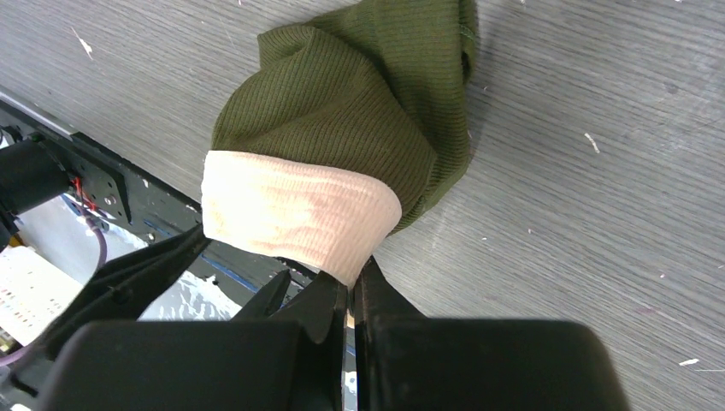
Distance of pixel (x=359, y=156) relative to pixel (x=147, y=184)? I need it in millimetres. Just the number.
289
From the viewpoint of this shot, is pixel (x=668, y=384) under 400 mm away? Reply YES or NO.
YES.
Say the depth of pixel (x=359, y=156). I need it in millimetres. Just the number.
127
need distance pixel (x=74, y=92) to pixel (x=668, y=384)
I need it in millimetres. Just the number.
466
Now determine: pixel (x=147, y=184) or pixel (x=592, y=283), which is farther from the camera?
pixel (x=147, y=184)
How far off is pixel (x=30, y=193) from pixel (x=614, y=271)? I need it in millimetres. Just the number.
481
